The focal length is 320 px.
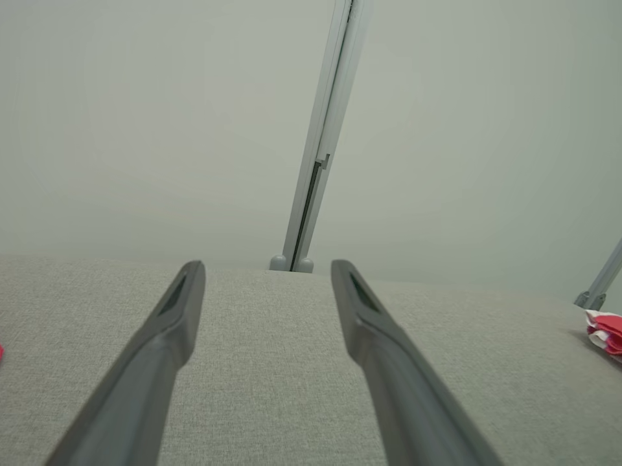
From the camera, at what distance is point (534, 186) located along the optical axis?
86.9 centimetres

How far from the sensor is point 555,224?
3.072 ft

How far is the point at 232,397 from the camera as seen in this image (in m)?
0.229

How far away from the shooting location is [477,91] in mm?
735

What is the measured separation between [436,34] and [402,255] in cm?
50.1

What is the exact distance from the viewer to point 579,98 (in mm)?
796

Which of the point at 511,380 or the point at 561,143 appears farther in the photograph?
the point at 561,143

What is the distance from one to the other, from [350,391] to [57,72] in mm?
696

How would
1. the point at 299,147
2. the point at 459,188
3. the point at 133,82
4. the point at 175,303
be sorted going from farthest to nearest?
the point at 459,188, the point at 299,147, the point at 133,82, the point at 175,303

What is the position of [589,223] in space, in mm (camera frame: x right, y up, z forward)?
(787, 26, 962)

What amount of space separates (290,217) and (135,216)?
34.9cm

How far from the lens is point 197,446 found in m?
0.189

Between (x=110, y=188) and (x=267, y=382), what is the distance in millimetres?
577

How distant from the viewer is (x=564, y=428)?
283mm

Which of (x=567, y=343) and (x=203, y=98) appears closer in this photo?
(x=567, y=343)

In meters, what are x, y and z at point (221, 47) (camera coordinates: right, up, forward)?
(-0.164, 0.343, 0.583)

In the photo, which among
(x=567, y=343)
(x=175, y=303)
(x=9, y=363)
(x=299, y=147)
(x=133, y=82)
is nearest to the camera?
(x=175, y=303)

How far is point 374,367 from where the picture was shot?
2.91 inches

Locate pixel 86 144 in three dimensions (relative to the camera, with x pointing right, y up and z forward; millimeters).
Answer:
(-439, 176, 581)

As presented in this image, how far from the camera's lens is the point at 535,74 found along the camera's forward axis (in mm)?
748

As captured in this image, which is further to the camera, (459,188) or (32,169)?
(459,188)

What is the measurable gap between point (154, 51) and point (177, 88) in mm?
70

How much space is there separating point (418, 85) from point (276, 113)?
0.304 meters
